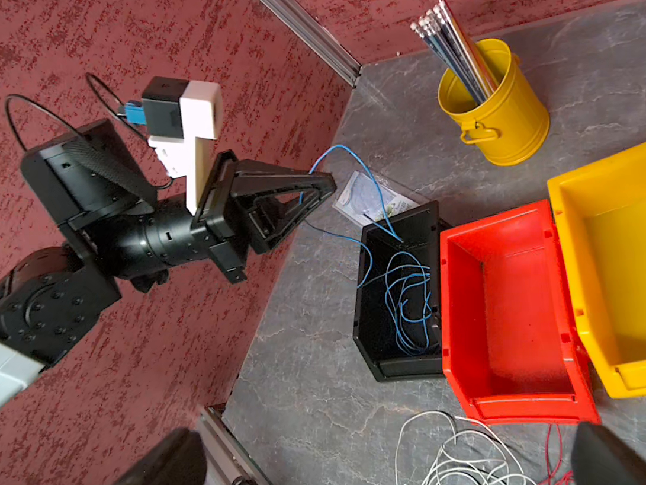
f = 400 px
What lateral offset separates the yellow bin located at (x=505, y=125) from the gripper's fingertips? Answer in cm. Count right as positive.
+13.8
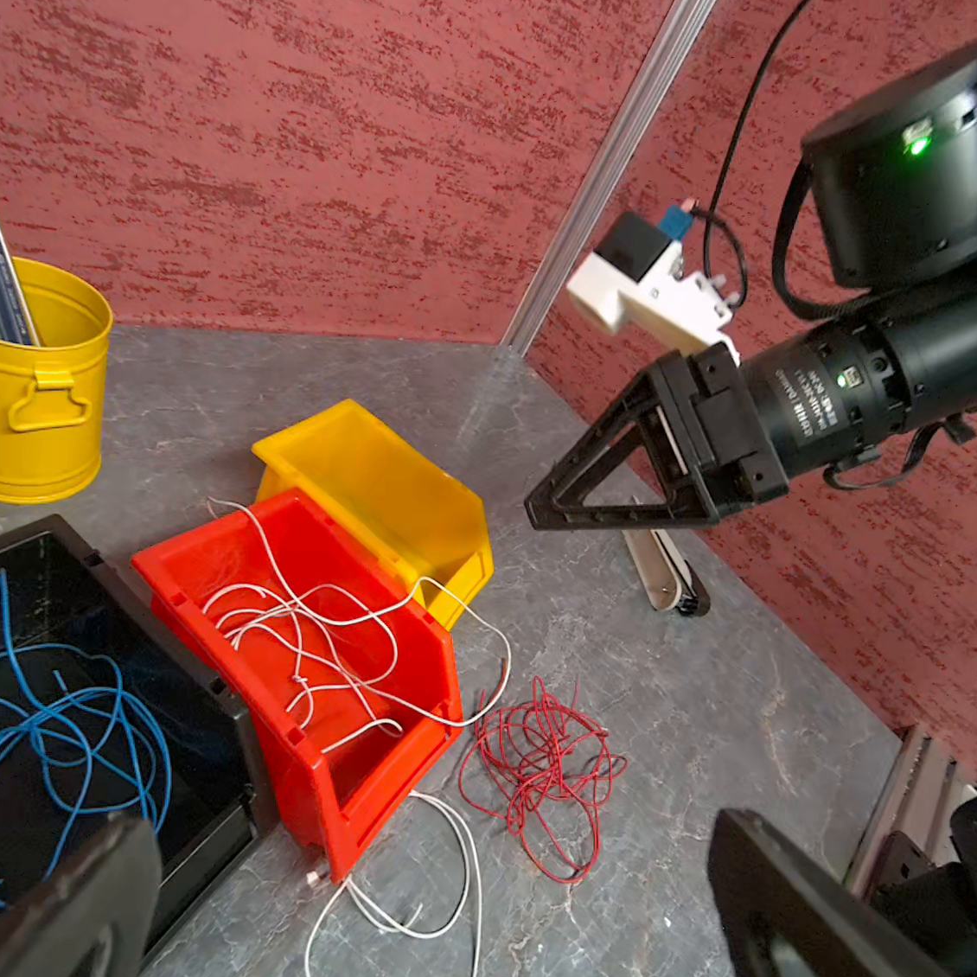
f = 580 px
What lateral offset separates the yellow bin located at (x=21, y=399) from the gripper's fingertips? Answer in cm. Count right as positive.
-23.8
